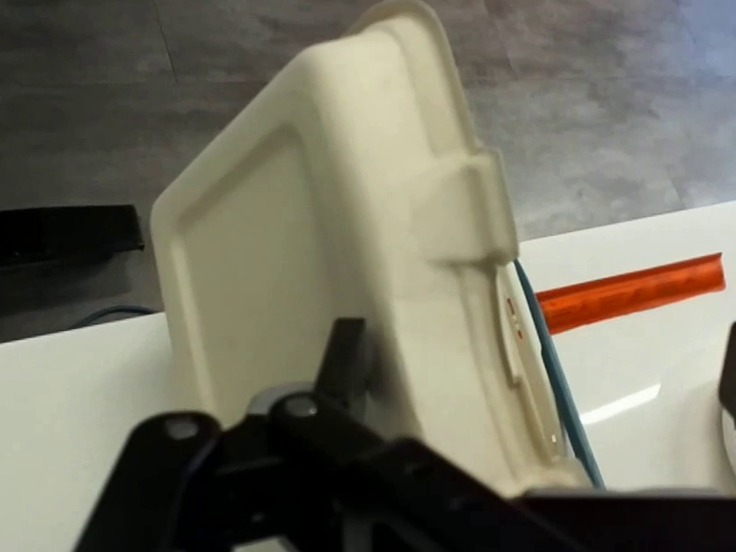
(1) Tell me how far into the scene the point at column 652, row 169 sits, measured from the camera. (in centimetres)
Solution: 189.7
(2) Compare the depth of the point at column 636, row 344 and the point at column 53, row 441; which is closer to the camera?
Solution: point at column 53, row 441
(3) Compute the norm of the vector from the point at column 53, row 441 to the point at column 652, row 169. (in centimetres)
Solution: 192.1
(4) Relative to the point at column 33, row 527, how far back does the point at column 35, row 14 sit (centimetres)?
Solution: 102.8
(5) please estimate depth for the point at column 343, row 443
(in centimetres)
Solution: 10.3
